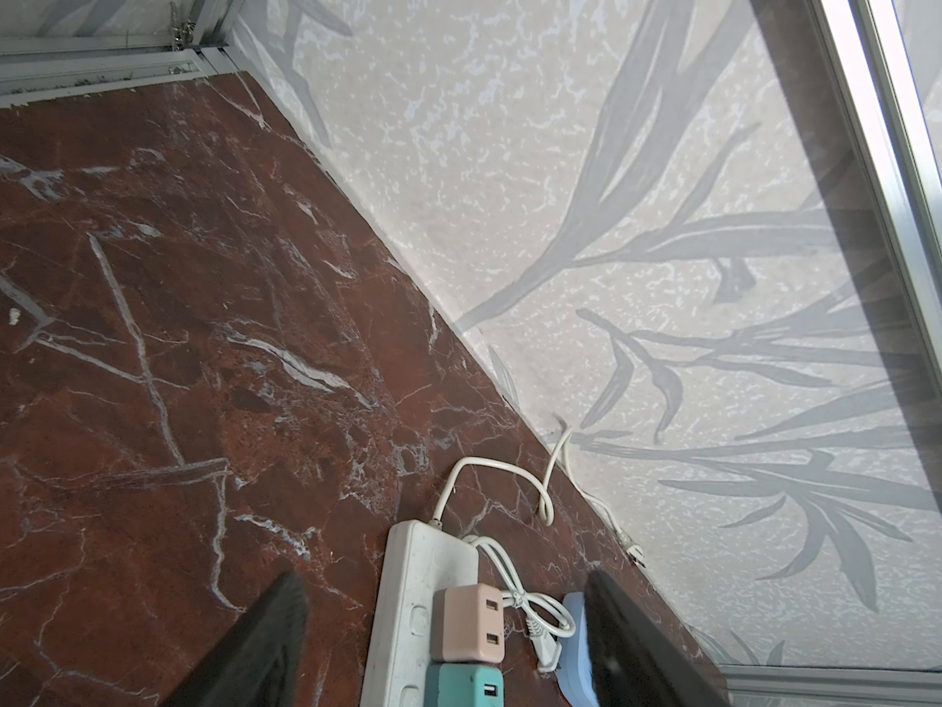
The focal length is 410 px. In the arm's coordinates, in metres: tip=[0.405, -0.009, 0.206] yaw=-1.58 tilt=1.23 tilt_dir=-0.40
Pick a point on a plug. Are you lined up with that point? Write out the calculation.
Plug: pixel (469, 607)
Where the gripper would land if lowered straight down: (157, 634)
Offset right in the picture ≈ 0.159 m
Offset up in the picture ≈ 0.014 m
Picture right, in the arm's axes = (cos(yaw), sin(yaw)) = (cos(-1.58), sin(-1.58)) = (-0.009, -1.000)
Picture up, in the arm's axes = (-sin(yaw), cos(yaw)) = (1.000, -0.009)
Move = offset right × picture right + offset up × picture up = 0.159 × (-0.009, -1.000) + 0.014 × (1.000, -0.009) = (0.013, -0.159) m
Target = tip + move = (0.405, -0.009) + (0.013, -0.159) = (0.418, -0.168) m
Length of the move = √(0.013² + (-0.159)²) = 0.160 m
Lined up (within 0.02 m)? 0.160 ≥ 0.02, so no
